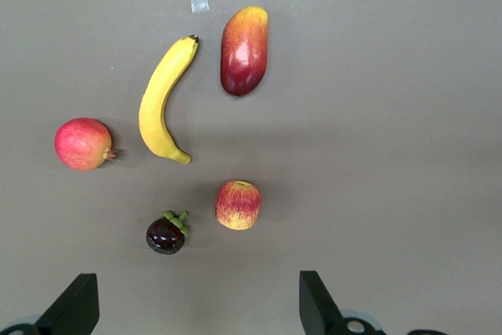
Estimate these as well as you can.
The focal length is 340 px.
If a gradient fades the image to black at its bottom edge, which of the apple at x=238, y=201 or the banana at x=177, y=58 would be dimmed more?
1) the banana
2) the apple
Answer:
2) the apple
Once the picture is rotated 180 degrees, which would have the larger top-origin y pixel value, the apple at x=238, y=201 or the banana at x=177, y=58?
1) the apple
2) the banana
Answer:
2) the banana
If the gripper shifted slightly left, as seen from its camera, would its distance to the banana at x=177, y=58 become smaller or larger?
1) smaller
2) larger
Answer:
1) smaller
